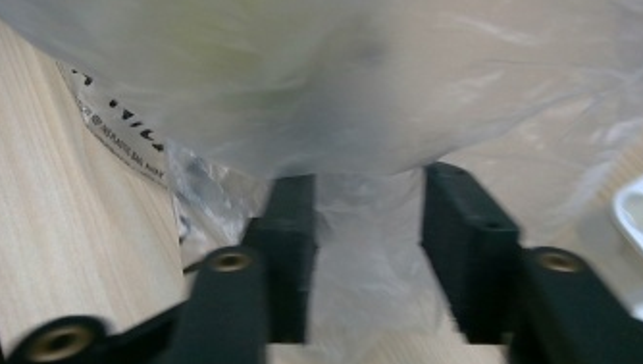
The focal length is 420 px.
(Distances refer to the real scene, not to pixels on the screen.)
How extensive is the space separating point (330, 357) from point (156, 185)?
12.0 centimetres

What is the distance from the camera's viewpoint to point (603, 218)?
0.150 meters

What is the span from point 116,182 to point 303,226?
0.172 meters

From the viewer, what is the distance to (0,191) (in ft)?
0.691

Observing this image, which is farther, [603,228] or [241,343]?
[603,228]

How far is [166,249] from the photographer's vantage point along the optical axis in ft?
0.673

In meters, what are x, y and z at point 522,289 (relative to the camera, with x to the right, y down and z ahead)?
(0.033, 0.018, 0.068)

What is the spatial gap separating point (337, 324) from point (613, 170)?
0.616 ft

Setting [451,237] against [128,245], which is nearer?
[451,237]

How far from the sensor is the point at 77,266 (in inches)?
7.85

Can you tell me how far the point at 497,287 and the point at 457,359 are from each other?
140 mm

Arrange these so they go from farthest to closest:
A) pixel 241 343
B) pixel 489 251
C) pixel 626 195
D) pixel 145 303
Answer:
pixel 145 303, pixel 626 195, pixel 489 251, pixel 241 343

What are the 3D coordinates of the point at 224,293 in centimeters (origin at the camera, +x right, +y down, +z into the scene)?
(-1.4, 1.6, 6.2)

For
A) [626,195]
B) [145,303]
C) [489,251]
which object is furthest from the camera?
[145,303]

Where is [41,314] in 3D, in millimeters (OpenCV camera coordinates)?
(-124, 59, 190)

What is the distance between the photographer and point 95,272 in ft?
0.652

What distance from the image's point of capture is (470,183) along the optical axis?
9.2 centimetres

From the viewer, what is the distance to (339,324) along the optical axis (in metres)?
0.196

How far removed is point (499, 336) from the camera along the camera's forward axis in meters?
0.079

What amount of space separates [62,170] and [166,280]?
0.081 meters

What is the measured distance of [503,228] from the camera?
0.240 ft

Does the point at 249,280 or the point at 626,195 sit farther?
the point at 626,195

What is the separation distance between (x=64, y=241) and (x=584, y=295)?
0.709 feet
